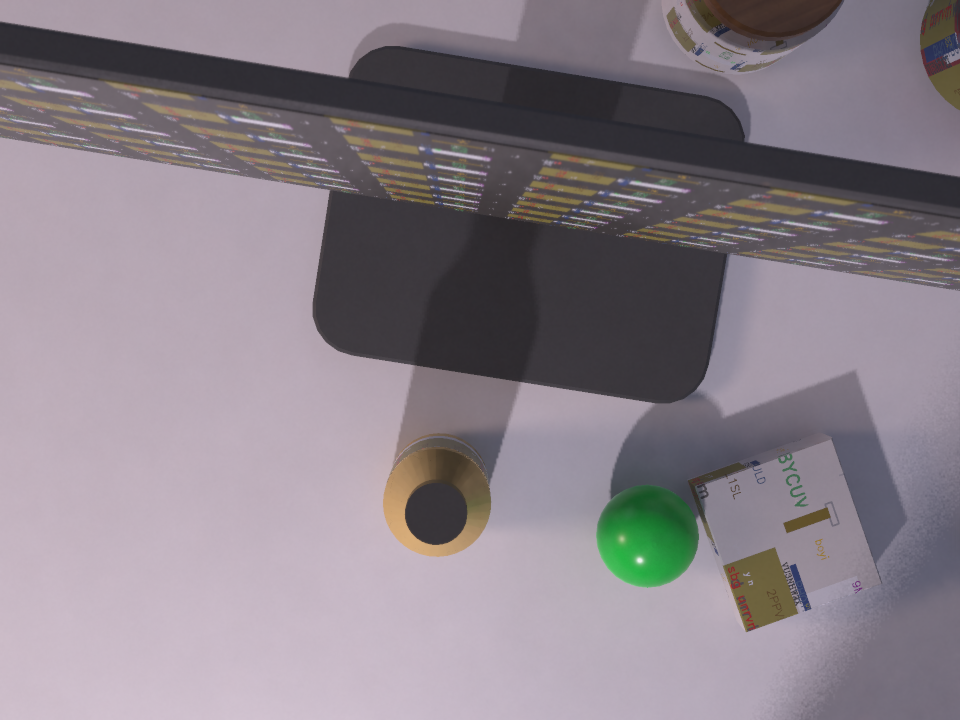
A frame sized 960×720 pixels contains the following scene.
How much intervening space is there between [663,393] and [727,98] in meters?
0.166

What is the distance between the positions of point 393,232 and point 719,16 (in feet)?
0.694

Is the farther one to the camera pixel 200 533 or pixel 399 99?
pixel 200 533

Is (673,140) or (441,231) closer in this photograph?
(673,140)

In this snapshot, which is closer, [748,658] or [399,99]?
[399,99]

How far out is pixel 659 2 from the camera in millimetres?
820

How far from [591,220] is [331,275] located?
0.867 ft

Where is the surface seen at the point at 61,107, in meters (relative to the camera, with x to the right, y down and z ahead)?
(-0.121, -0.073, 0.433)

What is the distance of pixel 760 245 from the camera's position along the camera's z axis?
1.869 ft

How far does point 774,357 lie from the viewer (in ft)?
2.728

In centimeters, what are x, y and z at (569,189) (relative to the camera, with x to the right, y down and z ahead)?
(2.6, -5.0, 43.8)

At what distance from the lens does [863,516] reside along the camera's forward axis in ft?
2.745

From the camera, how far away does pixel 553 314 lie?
0.818 meters

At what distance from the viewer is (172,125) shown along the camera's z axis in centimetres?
43.4

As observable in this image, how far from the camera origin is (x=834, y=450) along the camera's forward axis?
2.643ft

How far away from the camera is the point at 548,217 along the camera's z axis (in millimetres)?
611

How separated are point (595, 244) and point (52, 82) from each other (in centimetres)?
48.8
